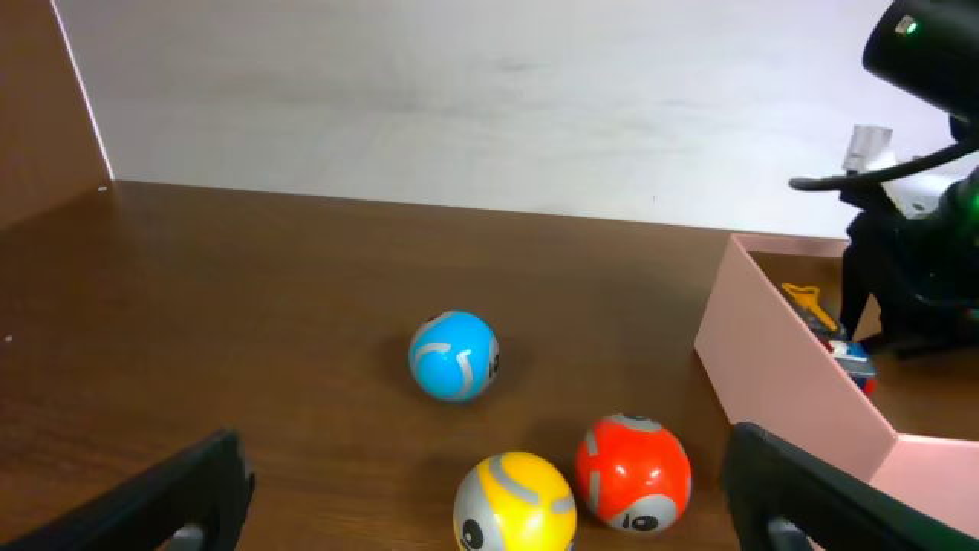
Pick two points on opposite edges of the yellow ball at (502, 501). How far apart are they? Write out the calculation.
Actual span: about 5.5 cm
Edges: (456, 501), (572, 501)
Apparent span = 572 - 456 = 116 px
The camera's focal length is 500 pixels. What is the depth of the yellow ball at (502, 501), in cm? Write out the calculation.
Distance from the camera = focal length * actual span / apparent span = 500 * 5.5 / 116 = 23.7 cm
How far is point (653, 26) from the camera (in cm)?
52.3
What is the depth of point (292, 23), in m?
0.56
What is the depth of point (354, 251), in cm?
53.0
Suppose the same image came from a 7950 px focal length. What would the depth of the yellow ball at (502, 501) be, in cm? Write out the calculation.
Distance from the camera = focal length * actual span / apparent span = 7950 * 5.5 / 116 = 376.9 cm
